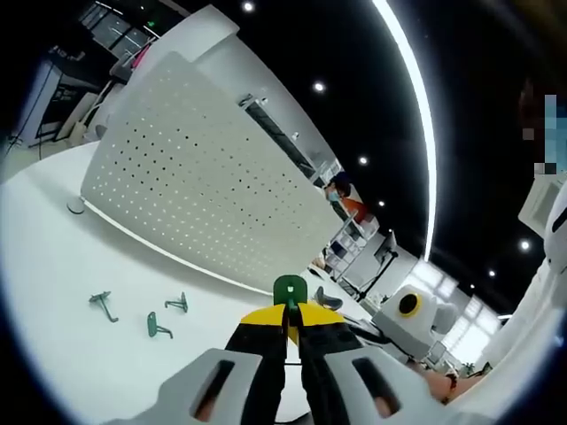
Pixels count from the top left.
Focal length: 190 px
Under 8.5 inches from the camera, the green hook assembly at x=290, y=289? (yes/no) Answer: Yes.
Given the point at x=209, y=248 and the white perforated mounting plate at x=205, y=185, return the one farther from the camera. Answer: point at x=209, y=248
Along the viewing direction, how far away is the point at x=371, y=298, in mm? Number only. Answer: 3094
